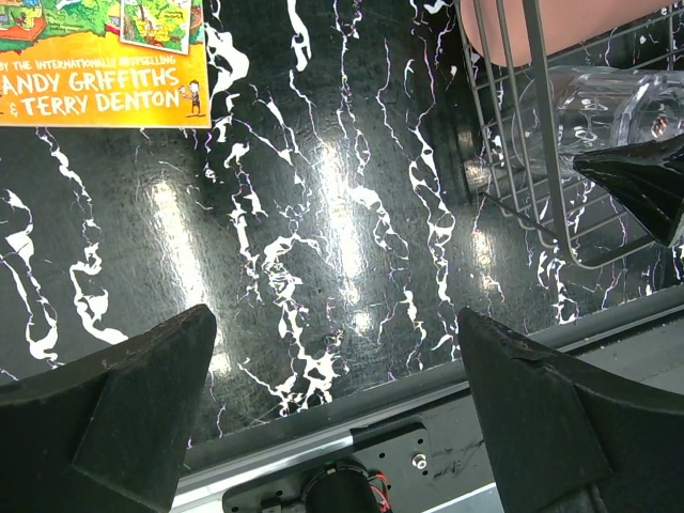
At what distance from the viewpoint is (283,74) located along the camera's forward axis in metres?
0.297

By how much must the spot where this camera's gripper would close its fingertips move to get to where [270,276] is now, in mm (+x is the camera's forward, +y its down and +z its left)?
(183, -7, 56)

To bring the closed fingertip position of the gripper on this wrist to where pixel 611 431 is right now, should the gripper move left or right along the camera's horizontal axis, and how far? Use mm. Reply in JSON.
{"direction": "right", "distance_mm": 45}

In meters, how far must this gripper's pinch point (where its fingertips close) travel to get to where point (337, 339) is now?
0.219

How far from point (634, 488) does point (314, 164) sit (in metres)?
0.286

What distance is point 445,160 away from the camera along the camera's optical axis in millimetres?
347

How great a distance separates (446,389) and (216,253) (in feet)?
0.858

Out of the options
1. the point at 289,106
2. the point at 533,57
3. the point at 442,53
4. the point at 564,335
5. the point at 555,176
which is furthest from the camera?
the point at 564,335

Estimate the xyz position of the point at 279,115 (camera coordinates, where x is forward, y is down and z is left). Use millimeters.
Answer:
(304, -106, 47)

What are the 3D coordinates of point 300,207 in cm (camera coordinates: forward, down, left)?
(32.5, -4.1, 3.3)

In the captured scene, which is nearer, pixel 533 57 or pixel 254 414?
pixel 533 57

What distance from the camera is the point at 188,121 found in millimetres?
265

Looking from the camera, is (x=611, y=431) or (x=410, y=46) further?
(x=410, y=46)

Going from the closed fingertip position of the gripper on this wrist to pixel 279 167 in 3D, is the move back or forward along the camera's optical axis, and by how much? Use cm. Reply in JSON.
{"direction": "forward", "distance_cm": 16.4}

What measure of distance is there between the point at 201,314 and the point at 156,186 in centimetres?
19.4

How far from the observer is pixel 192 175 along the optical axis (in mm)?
298

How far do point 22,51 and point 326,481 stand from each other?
1.239 ft

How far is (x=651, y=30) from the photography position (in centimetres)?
36.8

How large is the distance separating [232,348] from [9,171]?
195mm

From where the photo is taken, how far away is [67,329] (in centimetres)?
30.1

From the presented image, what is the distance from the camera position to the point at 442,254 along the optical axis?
369 mm

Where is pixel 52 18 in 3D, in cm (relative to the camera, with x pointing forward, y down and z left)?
(23.6, -13.8, 16.6)

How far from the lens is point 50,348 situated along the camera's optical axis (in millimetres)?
302

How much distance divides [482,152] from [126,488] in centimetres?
34.4

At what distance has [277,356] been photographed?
351 mm

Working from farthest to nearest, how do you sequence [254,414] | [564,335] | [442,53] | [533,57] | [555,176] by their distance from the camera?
[564,335] > [254,414] > [442,53] > [555,176] > [533,57]

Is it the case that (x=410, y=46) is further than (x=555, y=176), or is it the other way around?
(x=410, y=46)
